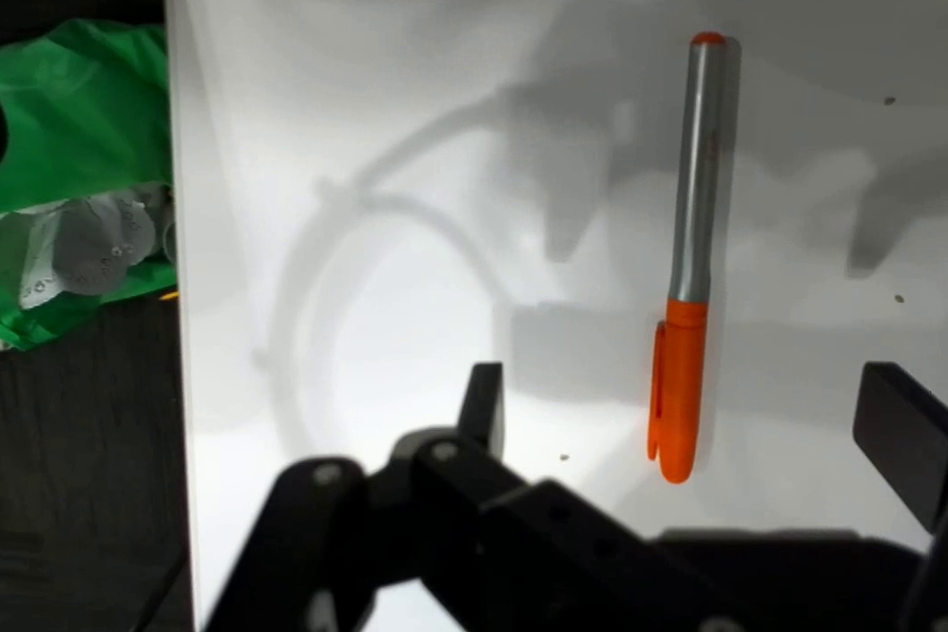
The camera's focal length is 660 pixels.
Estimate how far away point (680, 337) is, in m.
0.203
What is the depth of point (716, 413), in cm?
21.9
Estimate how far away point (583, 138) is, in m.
0.196
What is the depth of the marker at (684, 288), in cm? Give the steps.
True size ~ 13.8 cm
Edge pixels: (668, 482), (706, 32)
Size in pixels = sqrt((706 - 668)**2 + (482 - 32)**2) = 452 px
Distance from the camera = focal length * true size / size in pixels = 660 * 13.8 / 452 = 20.2 cm
